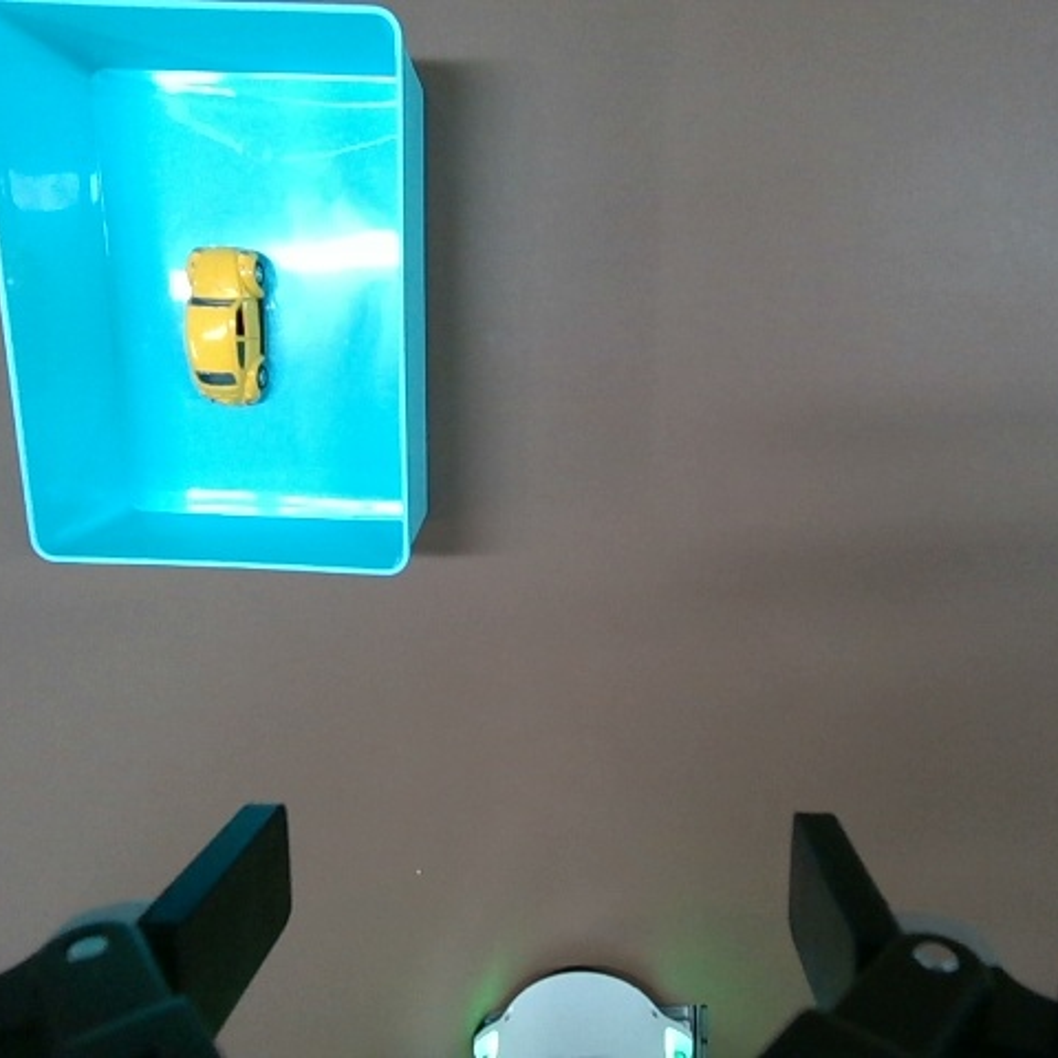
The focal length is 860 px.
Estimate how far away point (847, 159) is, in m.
0.562
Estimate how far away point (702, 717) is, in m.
0.662
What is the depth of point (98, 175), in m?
0.568
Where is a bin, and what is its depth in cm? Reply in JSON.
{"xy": [413, 287], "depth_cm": 53.8}
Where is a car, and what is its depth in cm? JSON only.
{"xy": [225, 329], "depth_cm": 56.3}
